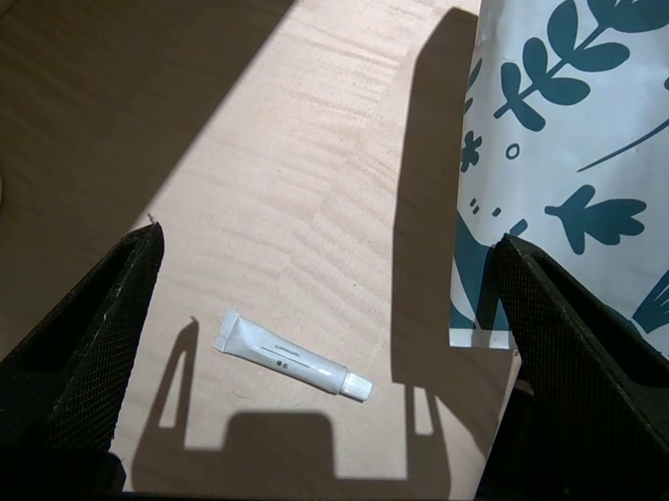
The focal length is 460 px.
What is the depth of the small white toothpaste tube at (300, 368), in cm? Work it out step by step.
Physical size ≈ 7.2 cm
Edge pixels: (220, 328), (365, 400)
Apparent size = sqrt((365 - 220)^2 + (400 - 328)^2) = 162 px
Distance = focal length * physical size / apparent size = 460 * 7.2 / 162 = 20.4 cm
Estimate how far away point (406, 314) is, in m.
0.221
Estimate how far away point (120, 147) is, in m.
0.245
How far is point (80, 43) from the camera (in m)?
0.268
